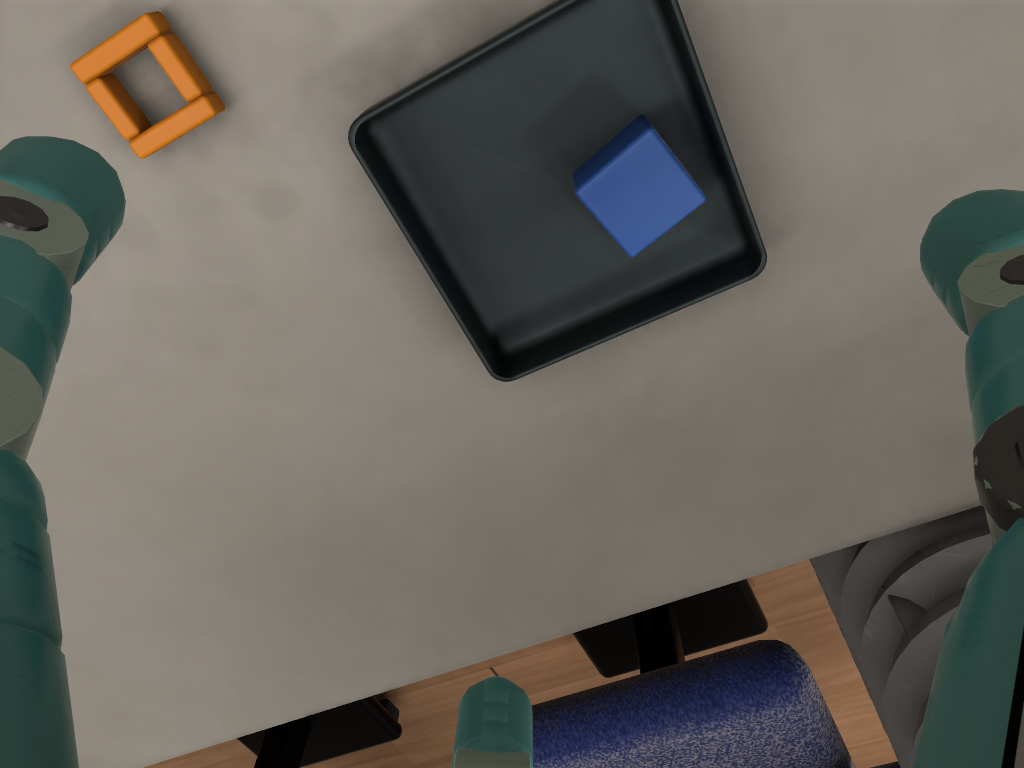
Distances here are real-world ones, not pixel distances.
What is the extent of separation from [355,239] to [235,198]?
0.192 feet

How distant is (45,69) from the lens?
31.2cm

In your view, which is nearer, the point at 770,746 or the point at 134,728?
the point at 134,728

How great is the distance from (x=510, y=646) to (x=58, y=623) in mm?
471

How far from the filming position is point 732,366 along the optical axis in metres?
0.38

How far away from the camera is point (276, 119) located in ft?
1.05

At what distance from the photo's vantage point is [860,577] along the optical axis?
0.48m

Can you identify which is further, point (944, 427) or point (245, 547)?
point (245, 547)

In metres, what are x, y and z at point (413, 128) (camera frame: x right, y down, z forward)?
(-0.044, -0.113, 0.316)

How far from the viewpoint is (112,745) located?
580mm

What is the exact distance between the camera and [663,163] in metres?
0.29

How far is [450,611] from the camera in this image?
0.48 meters

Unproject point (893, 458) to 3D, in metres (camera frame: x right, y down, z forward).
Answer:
(0.216, 0.042, 0.406)

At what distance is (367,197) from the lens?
33.7 centimetres

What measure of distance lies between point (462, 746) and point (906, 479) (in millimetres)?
349

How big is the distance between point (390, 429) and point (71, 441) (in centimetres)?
18.9

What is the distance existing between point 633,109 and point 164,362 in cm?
27.6

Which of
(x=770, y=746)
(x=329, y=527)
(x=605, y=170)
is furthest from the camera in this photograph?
(x=770, y=746)

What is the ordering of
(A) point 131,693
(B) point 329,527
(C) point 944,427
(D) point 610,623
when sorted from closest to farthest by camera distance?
(C) point 944,427 < (B) point 329,527 < (A) point 131,693 < (D) point 610,623

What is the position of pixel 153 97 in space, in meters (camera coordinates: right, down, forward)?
(-0.159, -0.127, 0.317)

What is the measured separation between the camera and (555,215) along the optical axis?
0.34m

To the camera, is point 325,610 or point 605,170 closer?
point 605,170

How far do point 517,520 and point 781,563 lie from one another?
17.0 centimetres
